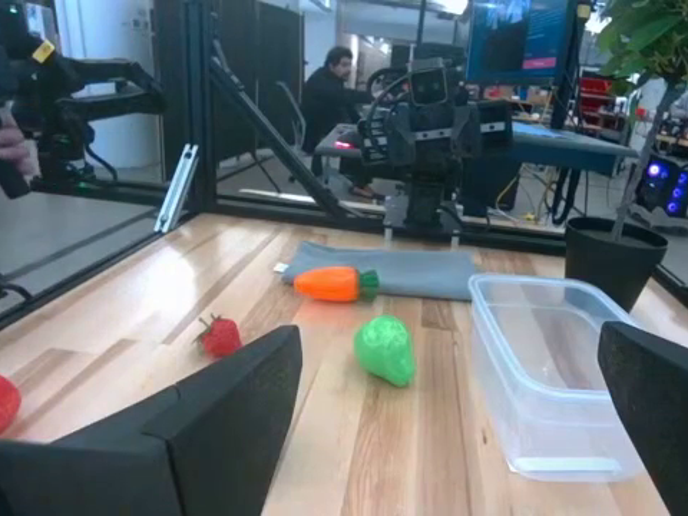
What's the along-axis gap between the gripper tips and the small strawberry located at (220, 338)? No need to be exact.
0.25 m.

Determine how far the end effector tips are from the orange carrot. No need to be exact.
0.41 m.

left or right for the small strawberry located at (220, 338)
Left.

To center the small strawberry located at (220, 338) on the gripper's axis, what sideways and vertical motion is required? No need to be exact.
Left 0.17 m and down 0.14 m.

